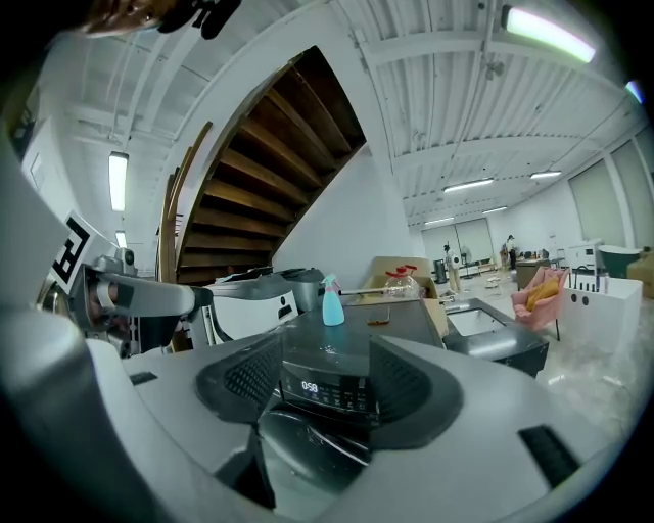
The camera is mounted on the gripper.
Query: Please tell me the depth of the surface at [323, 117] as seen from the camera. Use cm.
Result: 112cm or so.
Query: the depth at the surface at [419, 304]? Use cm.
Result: Depth: 58cm.
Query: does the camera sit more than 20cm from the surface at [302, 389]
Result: Yes.
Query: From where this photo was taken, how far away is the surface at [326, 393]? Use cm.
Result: It's roughly 27cm from the lens.
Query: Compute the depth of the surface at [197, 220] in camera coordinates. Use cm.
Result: The surface at [197, 220] sits about 106cm away.
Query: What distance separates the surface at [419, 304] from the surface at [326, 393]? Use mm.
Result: My estimate is 518mm.
